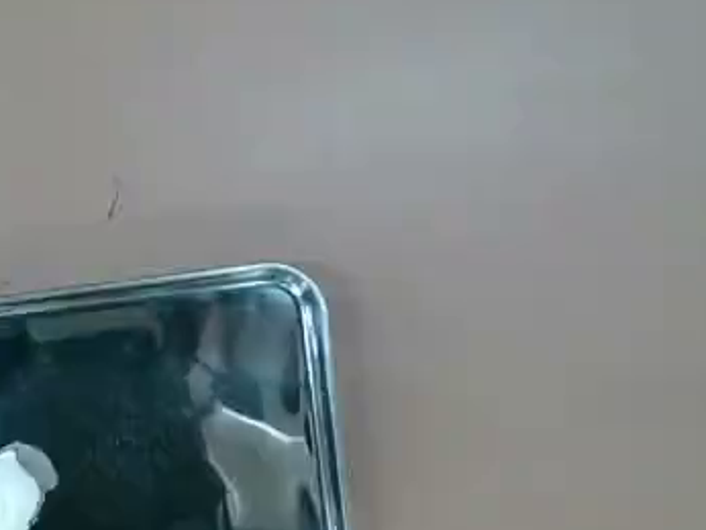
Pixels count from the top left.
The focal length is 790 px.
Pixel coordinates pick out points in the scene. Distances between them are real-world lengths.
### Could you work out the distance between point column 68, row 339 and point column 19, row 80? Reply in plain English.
The estimated distance from point column 19, row 80 to point column 68, row 339 is 0.134 m.

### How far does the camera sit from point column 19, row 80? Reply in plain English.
The depth at point column 19, row 80 is 0.388 m.

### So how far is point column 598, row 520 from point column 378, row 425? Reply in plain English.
The real-world distance between point column 598, row 520 and point column 378, row 425 is approximately 0.129 m.

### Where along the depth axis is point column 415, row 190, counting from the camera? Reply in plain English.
The distance between the lens and point column 415, row 190 is 0.411 m.

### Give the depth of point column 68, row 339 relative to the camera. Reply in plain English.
Looking through the camera, point column 68, row 339 is about 0.393 m away.

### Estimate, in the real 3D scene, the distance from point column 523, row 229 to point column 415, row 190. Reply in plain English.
The distance from point column 523, row 229 to point column 415, row 190 is 0.058 m.

